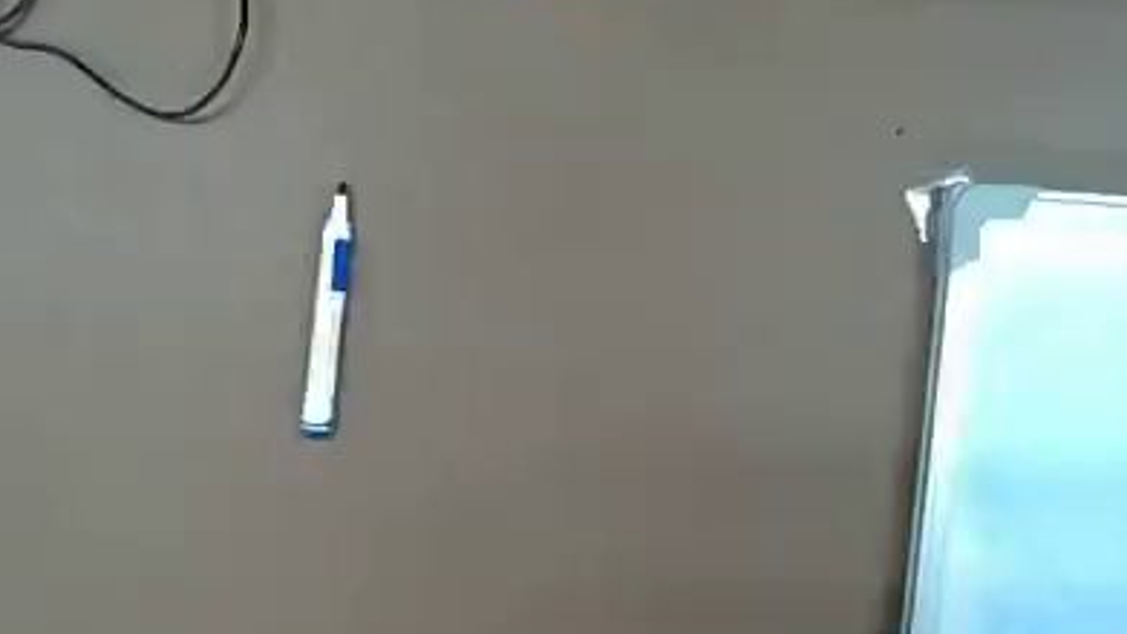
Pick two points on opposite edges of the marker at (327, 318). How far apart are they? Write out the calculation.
True span ≈ 13.7 cm
Edge pixels: (316, 437), (341, 182)
Span in pixels = √((341 - 316)² + (437 - 182)²) = 256 px
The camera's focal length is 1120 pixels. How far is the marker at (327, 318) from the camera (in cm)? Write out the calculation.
Distance = focal length · true span / span in pixels = 1120 · 13.7 / 256 = 59.9 cm
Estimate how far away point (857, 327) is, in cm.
60.2
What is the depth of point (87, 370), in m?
0.61
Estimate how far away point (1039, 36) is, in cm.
58.7
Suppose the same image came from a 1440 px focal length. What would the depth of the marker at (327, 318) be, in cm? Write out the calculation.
Distance = focal length · true span / span in pixels = 1440 · 13.7 / 256 = 77.1 cm
